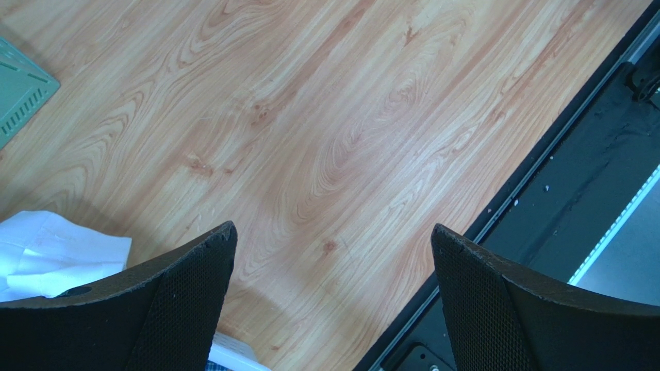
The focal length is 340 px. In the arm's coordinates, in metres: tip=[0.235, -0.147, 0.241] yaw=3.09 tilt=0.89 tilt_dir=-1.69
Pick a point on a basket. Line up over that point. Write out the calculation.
Basket: pixel (20, 90)
Spot straight below the gripper: (318, 207)
Gap right in the picture ≈ -0.288 m
Gap up in the picture ≈ 0.111 m
Picture right, in the arm's axes = (cos(yaw), sin(yaw)) = (cos(3.09), sin(3.09)) = (-0.999, 0.052)
Picture up, in the arm's axes = (-sin(yaw), cos(yaw)) = (-0.052, -0.999)
Move = gap right * picture right + gap up * picture up = -0.288 * (-0.999, 0.052) + 0.111 * (-0.052, -0.999) = (0.282, -0.126) m
Target = tip + move = (0.235, -0.147) + (0.282, -0.126) = (0.517, -0.273) m
Length of the move = sqrt(0.282^2 + (-0.126)^2) = 0.309 m
Lined up before the move (within 0.02 m)? 0.309 >= 0.02, so no
